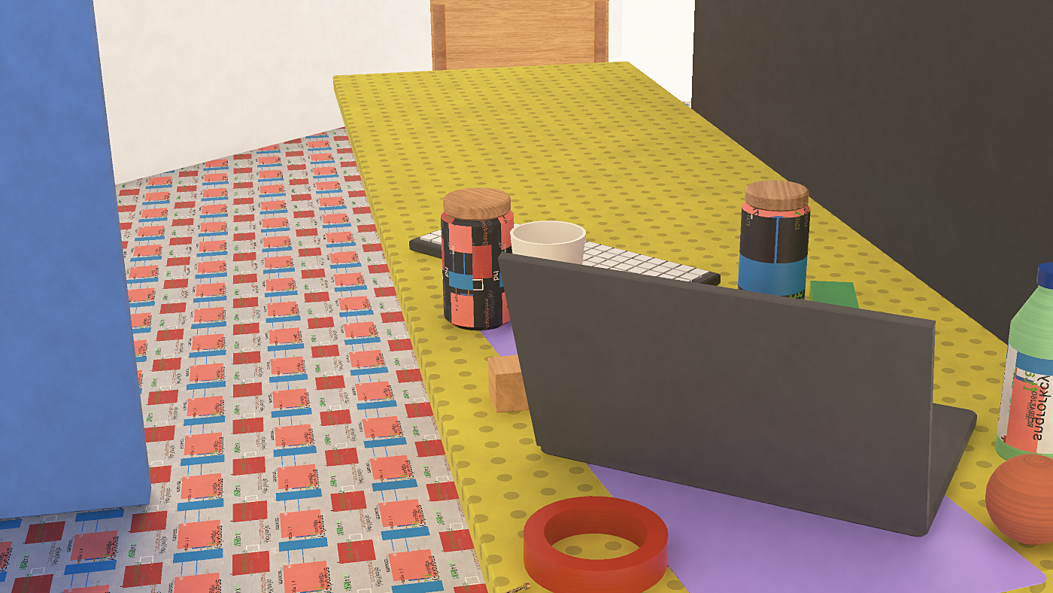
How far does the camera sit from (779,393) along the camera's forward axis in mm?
1014

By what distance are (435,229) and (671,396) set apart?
0.741 meters

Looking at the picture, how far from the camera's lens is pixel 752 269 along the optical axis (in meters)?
1.393

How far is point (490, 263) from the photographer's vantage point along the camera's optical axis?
1406mm

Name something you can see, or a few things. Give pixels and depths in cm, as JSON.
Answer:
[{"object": "jar", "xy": [775, 238], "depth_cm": 137.1}, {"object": "laptop", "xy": [736, 391], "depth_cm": 103.3}]

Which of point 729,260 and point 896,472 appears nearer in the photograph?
point 896,472

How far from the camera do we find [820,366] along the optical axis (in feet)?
3.219

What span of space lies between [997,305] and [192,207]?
331.5cm

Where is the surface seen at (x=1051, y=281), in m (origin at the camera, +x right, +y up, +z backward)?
(0.419, 0.012, -1.105)

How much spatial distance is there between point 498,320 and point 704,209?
0.489m

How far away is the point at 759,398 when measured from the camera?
1.027 meters

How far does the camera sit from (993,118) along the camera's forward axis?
1.649 metres

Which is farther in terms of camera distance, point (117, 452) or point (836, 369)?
point (117, 452)

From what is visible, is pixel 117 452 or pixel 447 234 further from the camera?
pixel 117 452

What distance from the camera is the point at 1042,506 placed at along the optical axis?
3.276 ft

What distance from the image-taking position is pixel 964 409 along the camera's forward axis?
4.015 ft

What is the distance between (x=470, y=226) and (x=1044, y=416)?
0.571 meters

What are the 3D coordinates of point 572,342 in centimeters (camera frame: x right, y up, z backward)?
(3.5, -3.5, -107.7)
